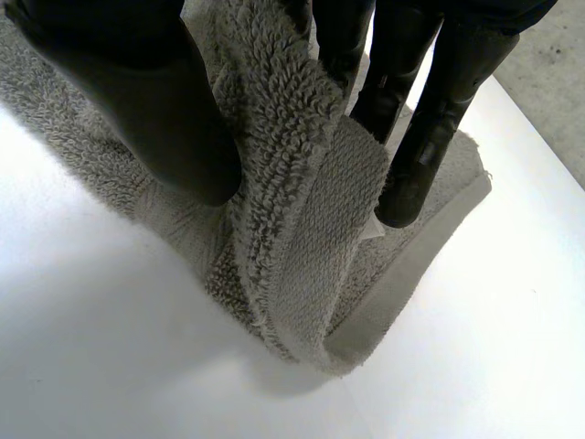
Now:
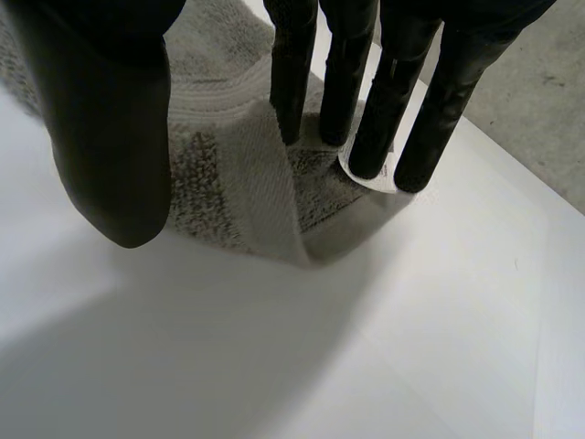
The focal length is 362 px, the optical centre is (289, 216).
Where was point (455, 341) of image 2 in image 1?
out of view
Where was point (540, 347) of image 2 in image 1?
out of view
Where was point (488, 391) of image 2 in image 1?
out of view
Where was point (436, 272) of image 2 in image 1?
[499, 420]
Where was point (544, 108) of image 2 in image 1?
out of view
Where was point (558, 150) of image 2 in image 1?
out of view
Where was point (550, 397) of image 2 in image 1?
out of view
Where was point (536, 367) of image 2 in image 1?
out of view
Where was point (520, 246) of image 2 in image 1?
out of view
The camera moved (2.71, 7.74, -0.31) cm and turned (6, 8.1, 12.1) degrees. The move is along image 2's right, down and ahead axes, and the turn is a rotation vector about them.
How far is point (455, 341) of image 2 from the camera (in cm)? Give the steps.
Match in image 1: out of view, so can't triangulate
Depth ≈ 17.4 cm
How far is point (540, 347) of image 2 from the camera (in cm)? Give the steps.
Match in image 1: out of view, so can't triangulate
Depth ≈ 20.5 cm
